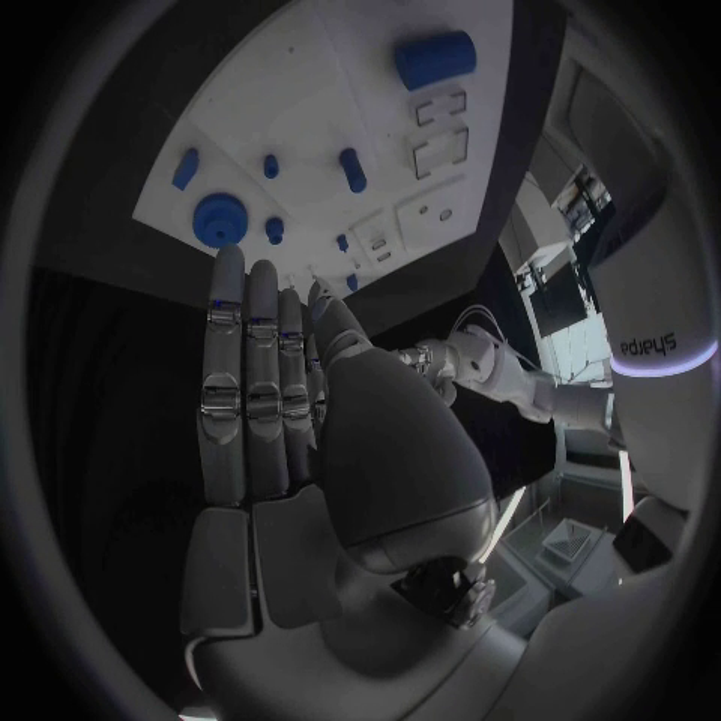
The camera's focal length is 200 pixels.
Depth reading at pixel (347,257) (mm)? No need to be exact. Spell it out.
three hundred twenty-six millimetres
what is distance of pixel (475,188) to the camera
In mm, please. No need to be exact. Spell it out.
two hundred thirty-six millimetres
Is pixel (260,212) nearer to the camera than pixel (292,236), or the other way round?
pixel (260,212)
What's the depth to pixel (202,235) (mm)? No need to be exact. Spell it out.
one hundred sixty-five millimetres
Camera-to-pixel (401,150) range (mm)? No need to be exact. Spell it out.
one hundred seventy-five millimetres
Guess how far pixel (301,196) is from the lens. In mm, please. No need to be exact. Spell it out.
one hundred eighty-three millimetres
